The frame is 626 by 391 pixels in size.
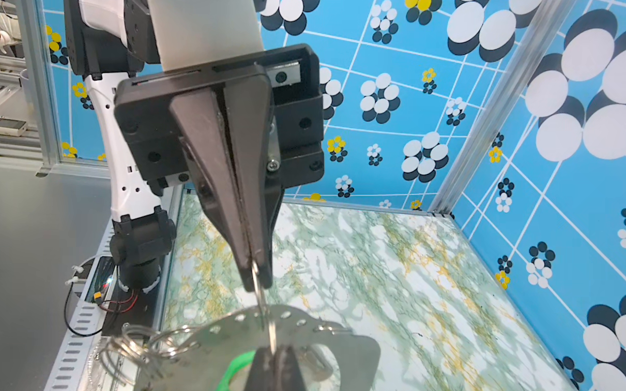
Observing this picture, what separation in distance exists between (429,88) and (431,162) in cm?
20.7

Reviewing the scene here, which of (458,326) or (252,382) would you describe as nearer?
(252,382)

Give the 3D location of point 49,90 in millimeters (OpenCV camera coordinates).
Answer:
(-548, -205, 646)

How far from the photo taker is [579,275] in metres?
0.739

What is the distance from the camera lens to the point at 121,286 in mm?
553

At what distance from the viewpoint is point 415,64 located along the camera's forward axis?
808mm

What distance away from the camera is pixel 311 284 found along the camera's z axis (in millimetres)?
692

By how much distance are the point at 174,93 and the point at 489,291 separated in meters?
0.842

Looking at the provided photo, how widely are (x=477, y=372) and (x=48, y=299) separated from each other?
2.348 ft

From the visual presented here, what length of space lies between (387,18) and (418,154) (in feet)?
1.169

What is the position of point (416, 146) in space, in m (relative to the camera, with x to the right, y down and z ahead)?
(0.264, -0.124, 0.943)

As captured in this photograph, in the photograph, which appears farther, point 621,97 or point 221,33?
point 621,97

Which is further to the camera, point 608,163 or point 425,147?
point 425,147

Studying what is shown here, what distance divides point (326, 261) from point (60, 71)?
66.4cm

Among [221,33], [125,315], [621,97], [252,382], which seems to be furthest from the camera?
[621,97]

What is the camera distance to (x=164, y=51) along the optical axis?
15.1cm

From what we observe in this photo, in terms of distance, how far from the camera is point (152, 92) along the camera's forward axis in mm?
145

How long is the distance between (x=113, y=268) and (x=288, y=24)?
55.5 centimetres

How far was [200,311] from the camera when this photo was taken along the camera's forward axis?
1.888 ft

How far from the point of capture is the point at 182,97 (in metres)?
0.143

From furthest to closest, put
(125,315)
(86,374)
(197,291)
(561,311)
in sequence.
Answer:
(561,311) → (197,291) → (125,315) → (86,374)

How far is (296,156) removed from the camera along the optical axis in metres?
0.191

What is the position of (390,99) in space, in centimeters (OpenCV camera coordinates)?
(18.1, -21.8, 84.6)
